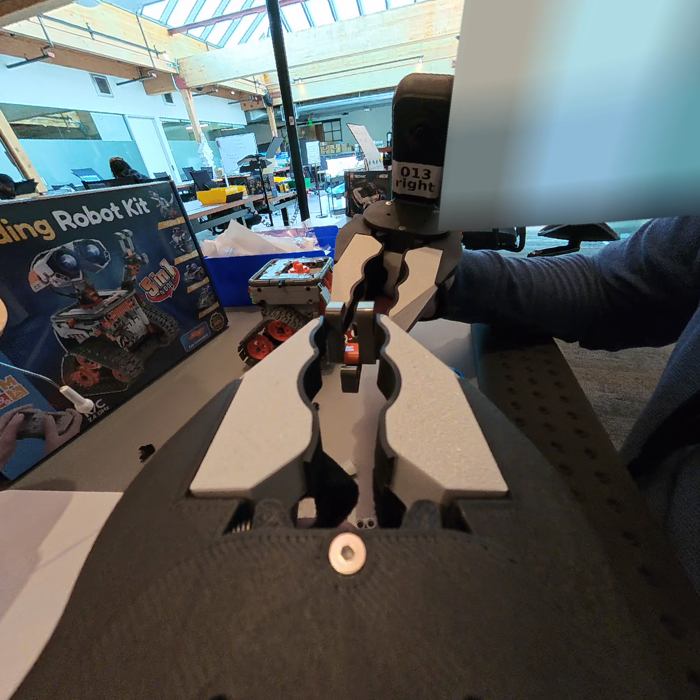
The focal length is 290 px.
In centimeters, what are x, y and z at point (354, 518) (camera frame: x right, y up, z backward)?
(0.4, -13.1, -22.9)

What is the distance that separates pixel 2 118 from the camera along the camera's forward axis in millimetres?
4359

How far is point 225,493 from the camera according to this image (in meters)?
0.062

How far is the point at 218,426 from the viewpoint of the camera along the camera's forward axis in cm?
7.8

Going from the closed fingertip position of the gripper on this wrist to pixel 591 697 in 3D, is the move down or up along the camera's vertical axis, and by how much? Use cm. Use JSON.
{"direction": "down", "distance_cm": 5.8}

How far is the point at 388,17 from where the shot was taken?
4884 mm

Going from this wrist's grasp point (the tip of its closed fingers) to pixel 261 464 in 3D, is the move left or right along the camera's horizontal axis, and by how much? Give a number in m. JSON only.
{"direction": "left", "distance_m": 0.020}

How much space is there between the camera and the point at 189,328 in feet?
1.458

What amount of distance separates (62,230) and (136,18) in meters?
7.745

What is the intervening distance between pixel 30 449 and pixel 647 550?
1.677 ft

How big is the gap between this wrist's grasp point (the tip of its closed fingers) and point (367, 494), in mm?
166

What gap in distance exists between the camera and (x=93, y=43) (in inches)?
184.08

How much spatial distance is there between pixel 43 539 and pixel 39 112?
7734 mm

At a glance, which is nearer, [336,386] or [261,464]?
[261,464]

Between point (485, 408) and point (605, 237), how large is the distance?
0.577m

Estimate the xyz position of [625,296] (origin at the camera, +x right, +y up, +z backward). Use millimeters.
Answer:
(305, 59, -325)

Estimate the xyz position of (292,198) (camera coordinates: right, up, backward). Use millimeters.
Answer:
(-711, 1870, -3635)

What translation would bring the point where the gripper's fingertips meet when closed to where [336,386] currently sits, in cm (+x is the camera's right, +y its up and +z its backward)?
(-1.7, -6.1, -21.0)

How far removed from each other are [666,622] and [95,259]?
537 millimetres

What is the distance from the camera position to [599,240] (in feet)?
1.605

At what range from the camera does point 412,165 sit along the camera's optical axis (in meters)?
0.225

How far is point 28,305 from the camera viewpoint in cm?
28.0

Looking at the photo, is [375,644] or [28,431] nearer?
[375,644]

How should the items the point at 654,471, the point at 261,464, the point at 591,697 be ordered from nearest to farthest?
the point at 591,697
the point at 261,464
the point at 654,471

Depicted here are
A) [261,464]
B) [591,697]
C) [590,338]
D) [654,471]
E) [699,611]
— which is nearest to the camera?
[591,697]

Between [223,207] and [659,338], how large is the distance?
265.2 centimetres

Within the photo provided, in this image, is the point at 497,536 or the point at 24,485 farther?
the point at 24,485
